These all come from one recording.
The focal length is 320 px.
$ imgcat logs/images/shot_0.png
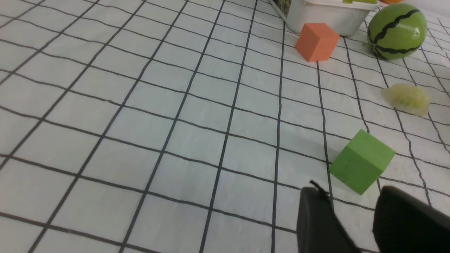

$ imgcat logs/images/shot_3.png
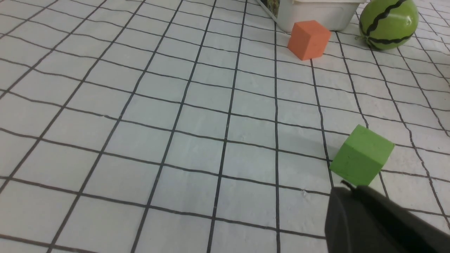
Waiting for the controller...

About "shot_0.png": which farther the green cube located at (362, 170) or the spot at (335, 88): spot at (335, 88)
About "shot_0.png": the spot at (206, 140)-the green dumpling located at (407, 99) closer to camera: spot at (206, 140)
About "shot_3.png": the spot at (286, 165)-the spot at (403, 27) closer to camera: spot at (286, 165)
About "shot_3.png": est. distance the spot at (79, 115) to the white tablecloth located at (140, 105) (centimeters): 5.5
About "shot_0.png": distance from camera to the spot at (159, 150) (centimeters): 25.8
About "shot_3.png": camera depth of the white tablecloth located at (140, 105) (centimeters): 30.6
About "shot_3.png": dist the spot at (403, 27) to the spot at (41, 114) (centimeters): 44.9
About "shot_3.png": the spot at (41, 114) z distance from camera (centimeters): 27.8
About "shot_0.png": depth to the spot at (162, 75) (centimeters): 32.7
